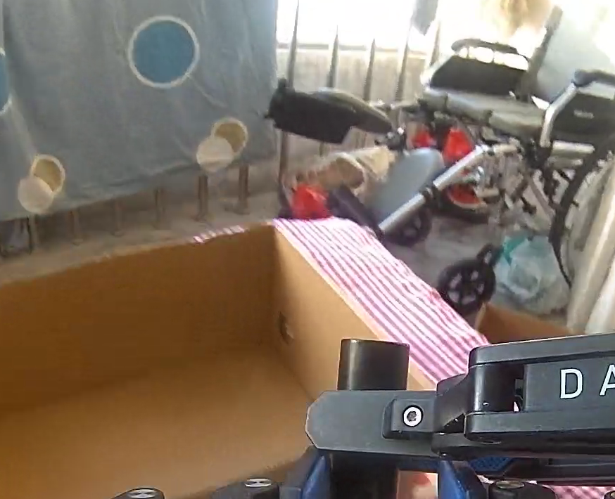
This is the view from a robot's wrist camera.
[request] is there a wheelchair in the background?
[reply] yes, there's a wheelchair at the upper right.
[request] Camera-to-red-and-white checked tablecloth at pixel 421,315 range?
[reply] Looks like 1.6 ft.
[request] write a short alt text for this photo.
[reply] robot gripper by an empty cardboard box, wheelchair behind
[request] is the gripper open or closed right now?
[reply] can't tell, its fingers are mostly out of view
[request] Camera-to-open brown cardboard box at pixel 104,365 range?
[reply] I'd say 1.3 ft.
